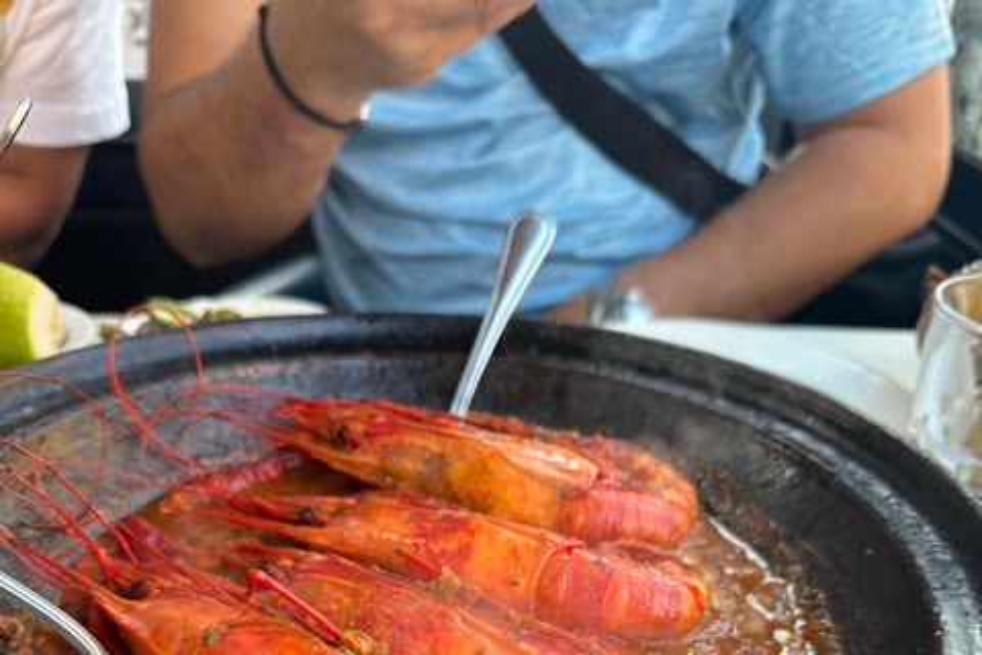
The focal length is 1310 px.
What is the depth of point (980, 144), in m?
0.855
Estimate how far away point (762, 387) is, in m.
0.561
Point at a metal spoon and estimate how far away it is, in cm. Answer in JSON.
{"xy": [506, 295], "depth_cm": 58.8}
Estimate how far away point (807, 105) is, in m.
0.820
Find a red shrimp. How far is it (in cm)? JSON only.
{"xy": [481, 559], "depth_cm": 51.8}
